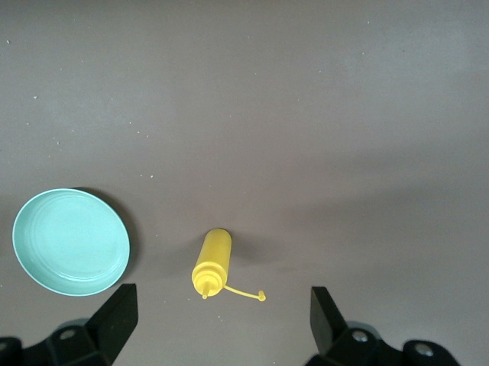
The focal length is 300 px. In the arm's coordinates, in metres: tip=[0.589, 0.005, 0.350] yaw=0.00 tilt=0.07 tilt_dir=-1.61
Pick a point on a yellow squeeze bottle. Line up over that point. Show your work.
Yellow squeeze bottle: at (209, 274)
Where the gripper would land: (238, 182)
Gap right in the picture ≈ -0.037 m
Gap up in the picture ≈ -0.096 m
Picture right, in the arm's axes = (cos(yaw), sin(yaw)) = (cos(0.00), sin(0.00)) = (1.000, 0.000)
Picture up, in the arm's axes = (-sin(yaw), cos(yaw)) = (0.000, 1.000)
Move = gap right × picture right + gap up × picture up = -0.037 × (1.000, 0.000) + (-0.096) × (0.000, 1.000) = (-0.037, -0.096) m
Target = tip + move = (0.589, 0.005) + (-0.037, -0.096) = (0.552, -0.091) m
Length of the move = √((-0.037)² + (-0.096)²) = 0.103 m
Lined up already (within 0.02 m)? 0.103 ≥ 0.02, so no
